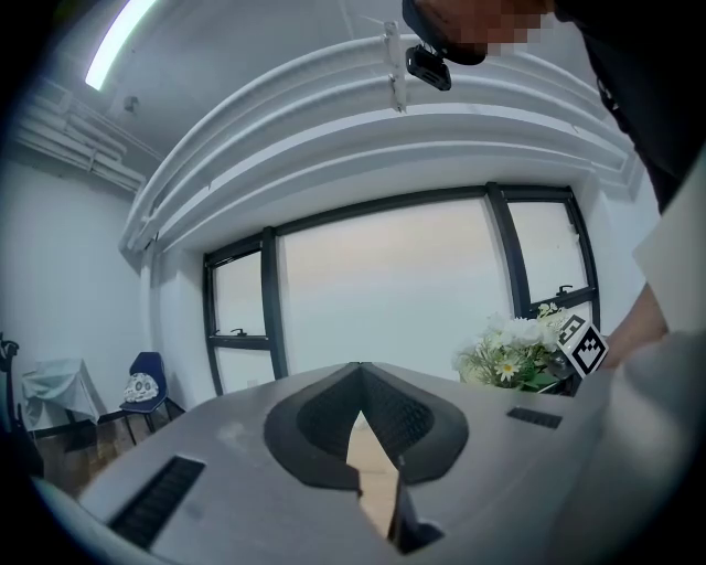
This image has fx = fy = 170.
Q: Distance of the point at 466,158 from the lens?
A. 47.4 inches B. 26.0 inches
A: B.
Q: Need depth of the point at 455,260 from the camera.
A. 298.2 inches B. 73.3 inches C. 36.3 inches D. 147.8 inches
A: C.
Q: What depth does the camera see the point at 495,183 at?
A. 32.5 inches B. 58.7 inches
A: A.
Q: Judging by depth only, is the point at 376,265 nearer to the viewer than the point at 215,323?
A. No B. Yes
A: B.
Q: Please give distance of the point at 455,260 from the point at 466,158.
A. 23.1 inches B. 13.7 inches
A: A.
